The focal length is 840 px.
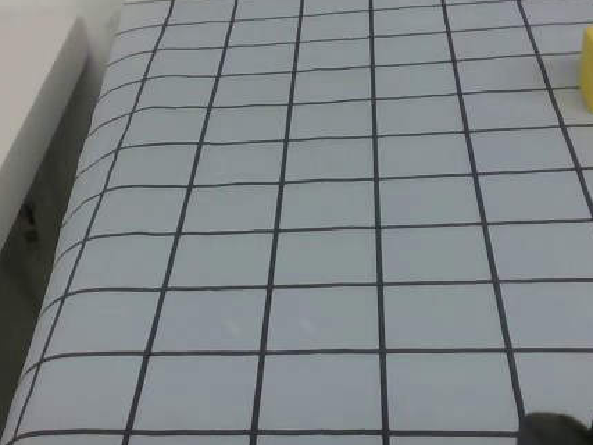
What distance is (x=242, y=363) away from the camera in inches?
13.03

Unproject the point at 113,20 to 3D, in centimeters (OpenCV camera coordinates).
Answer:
(-13.8, -15.2, 64.0)

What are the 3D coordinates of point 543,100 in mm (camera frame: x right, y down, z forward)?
(133, -65, 469)

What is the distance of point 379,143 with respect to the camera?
0.449 meters

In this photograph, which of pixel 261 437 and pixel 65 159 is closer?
pixel 261 437

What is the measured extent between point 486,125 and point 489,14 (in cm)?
13.4

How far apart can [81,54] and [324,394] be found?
0.403 m

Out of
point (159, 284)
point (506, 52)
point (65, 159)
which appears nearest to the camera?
point (159, 284)

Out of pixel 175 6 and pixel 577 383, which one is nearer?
pixel 577 383

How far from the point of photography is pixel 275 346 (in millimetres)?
337

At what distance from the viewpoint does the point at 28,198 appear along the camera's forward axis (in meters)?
0.643

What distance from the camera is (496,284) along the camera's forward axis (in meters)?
0.357

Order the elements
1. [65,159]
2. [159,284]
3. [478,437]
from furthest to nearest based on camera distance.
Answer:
[65,159], [159,284], [478,437]

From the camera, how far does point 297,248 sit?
38.6 cm

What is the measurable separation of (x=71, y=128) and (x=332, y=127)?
0.863 ft

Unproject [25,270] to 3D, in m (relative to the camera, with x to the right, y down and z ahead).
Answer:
(-0.221, 0.039, 0.682)

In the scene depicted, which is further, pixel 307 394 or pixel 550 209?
pixel 550 209

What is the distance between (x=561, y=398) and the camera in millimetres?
307

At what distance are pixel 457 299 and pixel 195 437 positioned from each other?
4.83 inches

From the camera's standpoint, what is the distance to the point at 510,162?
42.7 cm

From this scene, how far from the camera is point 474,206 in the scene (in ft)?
1.314

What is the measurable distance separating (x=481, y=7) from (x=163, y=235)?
0.946 feet
